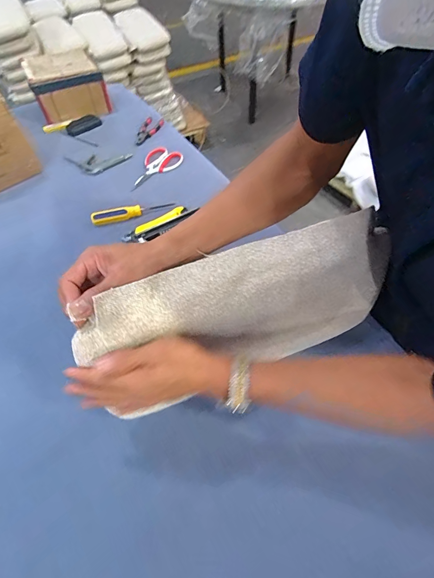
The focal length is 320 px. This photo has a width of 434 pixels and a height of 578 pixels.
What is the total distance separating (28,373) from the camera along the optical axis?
59.0 cm

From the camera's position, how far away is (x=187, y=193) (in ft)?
2.685

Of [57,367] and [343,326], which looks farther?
[57,367]

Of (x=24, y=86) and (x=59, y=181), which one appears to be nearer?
(x=59, y=181)

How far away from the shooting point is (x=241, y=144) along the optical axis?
8.070 feet

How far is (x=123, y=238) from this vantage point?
0.739m

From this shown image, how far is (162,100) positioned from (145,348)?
6.987 feet

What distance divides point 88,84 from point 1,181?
43.2cm

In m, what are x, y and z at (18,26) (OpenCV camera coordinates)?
(-1.222, -1.620, 1.986)

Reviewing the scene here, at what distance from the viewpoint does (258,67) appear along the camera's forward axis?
209.8 centimetres

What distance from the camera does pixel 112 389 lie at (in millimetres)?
340

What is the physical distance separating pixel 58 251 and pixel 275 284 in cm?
53.5

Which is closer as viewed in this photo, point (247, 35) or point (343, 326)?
point (343, 326)

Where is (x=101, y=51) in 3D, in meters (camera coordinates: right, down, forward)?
(-0.621, -1.281, 1.736)

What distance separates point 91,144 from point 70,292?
80.9 cm

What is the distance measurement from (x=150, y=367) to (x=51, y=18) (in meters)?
2.377

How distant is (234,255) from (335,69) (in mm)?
225

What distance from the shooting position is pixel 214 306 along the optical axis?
382 mm

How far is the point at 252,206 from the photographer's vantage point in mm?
388

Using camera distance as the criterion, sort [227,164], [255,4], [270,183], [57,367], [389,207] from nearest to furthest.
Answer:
1. [270,183]
2. [389,207]
3. [57,367]
4. [255,4]
5. [227,164]

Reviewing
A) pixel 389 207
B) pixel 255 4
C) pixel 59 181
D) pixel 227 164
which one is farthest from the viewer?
pixel 227 164

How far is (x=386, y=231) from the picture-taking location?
1.476 feet

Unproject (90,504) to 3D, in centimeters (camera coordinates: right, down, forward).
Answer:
(-18.1, 31.0, 46.4)
